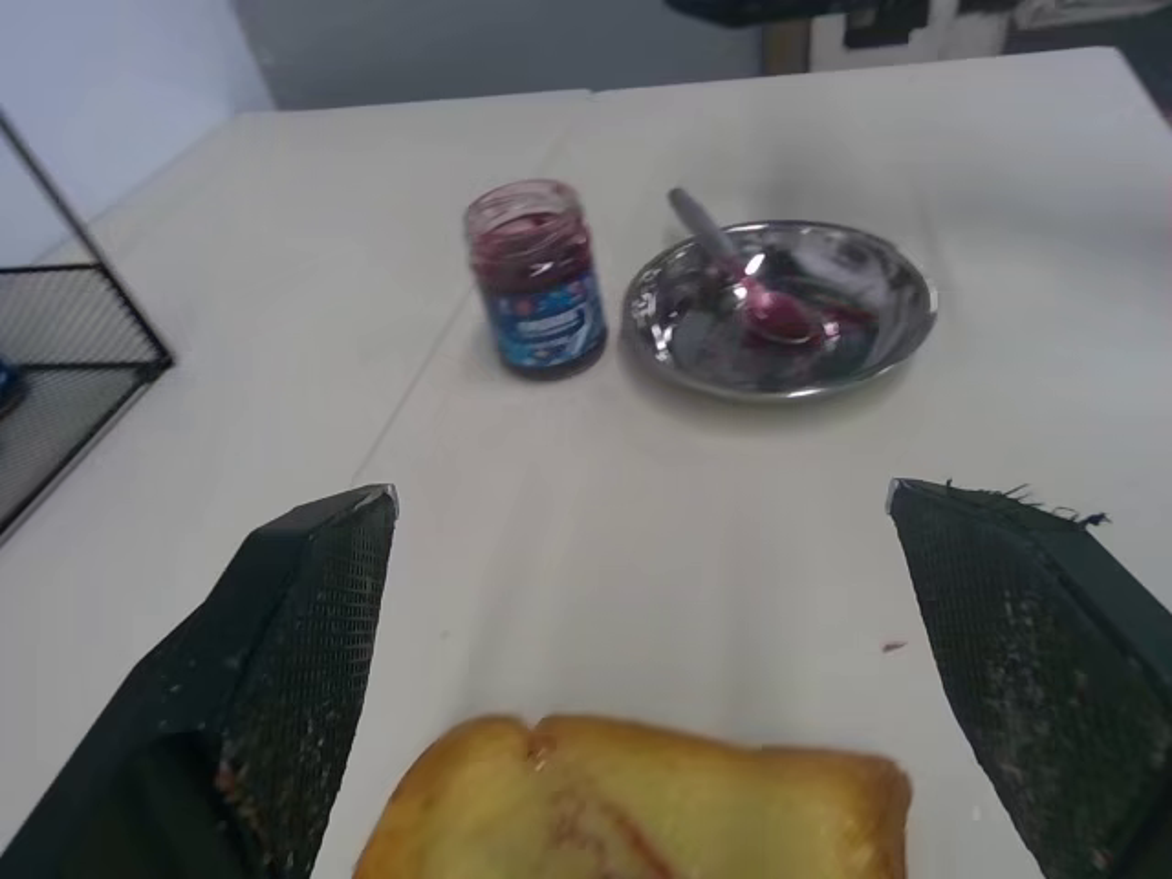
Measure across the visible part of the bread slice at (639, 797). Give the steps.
Actual size ≈ 14.4 cm
Edge pixels: (392, 797), (909, 797)
Apparent size = 909 − 392 = 517 px
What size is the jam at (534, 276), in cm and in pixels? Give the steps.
Actual size ≈ 9.2 cm
Edge pixels: (518, 182), (553, 378)
Apparent size = √((553 − 518)² + (378 − 182)²) = 199 px
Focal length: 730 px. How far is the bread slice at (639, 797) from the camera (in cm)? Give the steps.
Depth = focal length × actual size / apparent size = 730 × 14.4 / 517 = 20.3 cm
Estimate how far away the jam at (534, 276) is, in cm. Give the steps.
Depth = focal length × actual size / apparent size = 730 × 9.2 / 199 = 33.7 cm
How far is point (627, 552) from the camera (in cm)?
28.4
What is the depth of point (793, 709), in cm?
22.7
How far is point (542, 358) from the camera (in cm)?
34.6
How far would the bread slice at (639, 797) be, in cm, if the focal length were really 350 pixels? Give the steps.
Depth = focal length × actual size / apparent size = 350 × 14.4 / 517 = 9.7 cm
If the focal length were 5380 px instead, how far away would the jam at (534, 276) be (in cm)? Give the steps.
Depth = focal length × actual size / apparent size = 5380 × 9.2 / 199 = 248.7 cm
